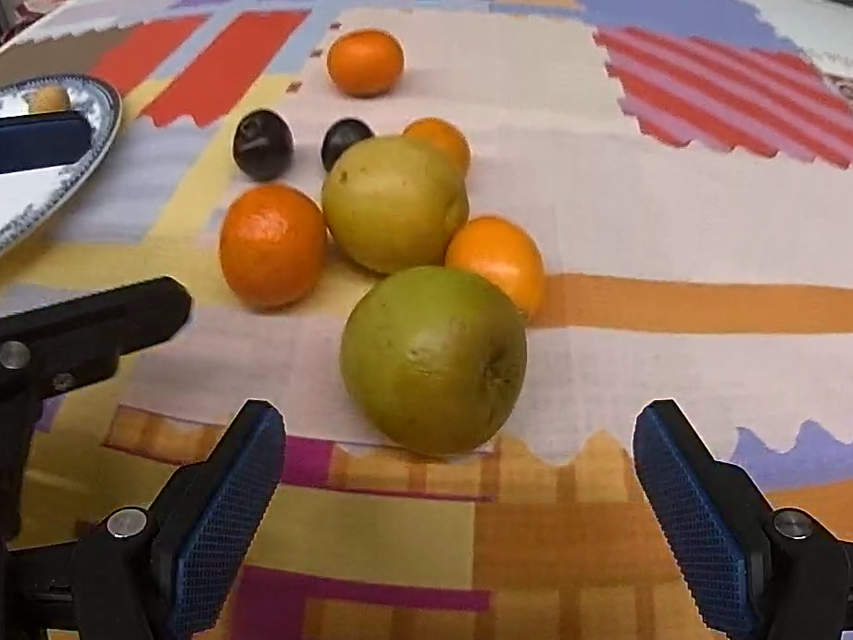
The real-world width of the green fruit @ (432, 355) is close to 4.7 centimeters.
